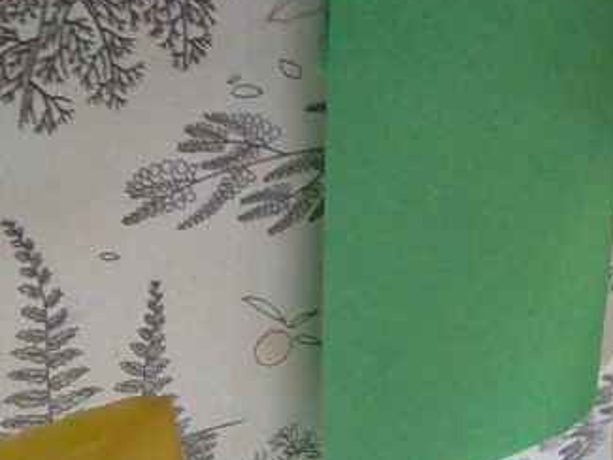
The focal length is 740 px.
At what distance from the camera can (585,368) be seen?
0.683ft

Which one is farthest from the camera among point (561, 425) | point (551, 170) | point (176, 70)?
point (561, 425)

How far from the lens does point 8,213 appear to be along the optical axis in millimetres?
128

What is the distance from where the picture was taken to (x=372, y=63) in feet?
0.491

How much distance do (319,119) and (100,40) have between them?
46mm

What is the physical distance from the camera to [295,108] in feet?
0.485

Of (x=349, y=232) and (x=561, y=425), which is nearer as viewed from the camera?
(x=349, y=232)

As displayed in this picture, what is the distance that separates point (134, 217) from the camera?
0.138m

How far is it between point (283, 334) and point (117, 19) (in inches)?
2.84

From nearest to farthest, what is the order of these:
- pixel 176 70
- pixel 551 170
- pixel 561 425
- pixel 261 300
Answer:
pixel 176 70 → pixel 261 300 → pixel 551 170 → pixel 561 425

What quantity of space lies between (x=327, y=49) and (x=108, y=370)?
0.074 metres

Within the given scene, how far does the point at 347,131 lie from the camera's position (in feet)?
0.495

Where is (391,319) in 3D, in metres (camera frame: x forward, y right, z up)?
(0.168, 0.019, -0.020)

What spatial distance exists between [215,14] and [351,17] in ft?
0.091

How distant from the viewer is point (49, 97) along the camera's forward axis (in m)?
0.126

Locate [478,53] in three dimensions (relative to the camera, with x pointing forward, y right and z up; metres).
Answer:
(0.161, 0.039, 0.040)

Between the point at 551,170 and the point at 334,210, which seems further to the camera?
the point at 551,170

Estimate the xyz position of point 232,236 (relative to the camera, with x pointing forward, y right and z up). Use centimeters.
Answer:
(14.8, -1.4, -0.1)

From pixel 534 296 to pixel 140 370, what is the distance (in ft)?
0.331

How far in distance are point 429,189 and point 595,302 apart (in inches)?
2.86

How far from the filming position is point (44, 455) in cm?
8.1

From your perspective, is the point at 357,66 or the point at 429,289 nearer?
the point at 357,66

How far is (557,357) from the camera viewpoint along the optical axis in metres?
0.200
